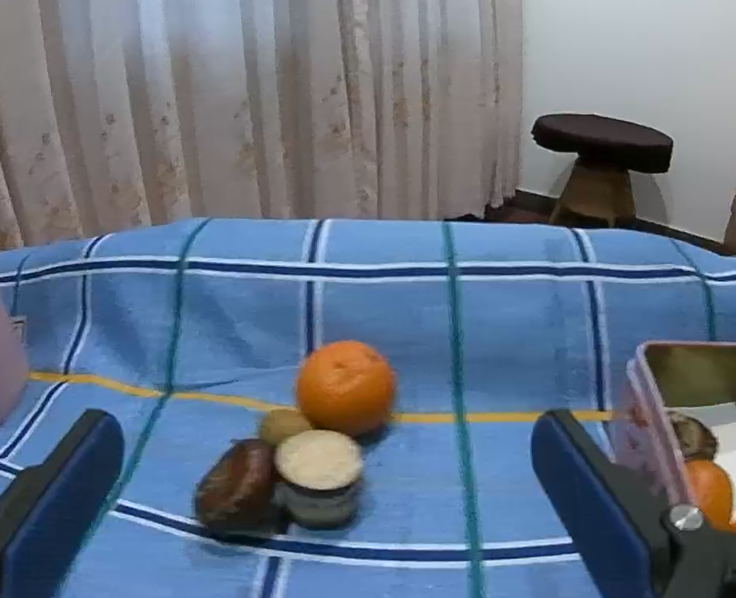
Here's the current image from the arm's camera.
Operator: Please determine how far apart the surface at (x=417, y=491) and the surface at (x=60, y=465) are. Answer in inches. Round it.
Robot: They're about 6 inches apart.
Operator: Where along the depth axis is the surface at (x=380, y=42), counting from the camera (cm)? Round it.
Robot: The camera is 131 centimeters from the surface at (x=380, y=42).
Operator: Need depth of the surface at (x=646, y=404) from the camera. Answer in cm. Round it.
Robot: Maybe 19 centimeters.
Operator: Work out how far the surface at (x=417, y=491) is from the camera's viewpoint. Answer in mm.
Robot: The surface at (x=417, y=491) sits about 202 millimeters away.
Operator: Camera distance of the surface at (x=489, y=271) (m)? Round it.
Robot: Maybe 0.26 meters.
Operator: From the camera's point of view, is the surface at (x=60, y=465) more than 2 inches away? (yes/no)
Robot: Yes.
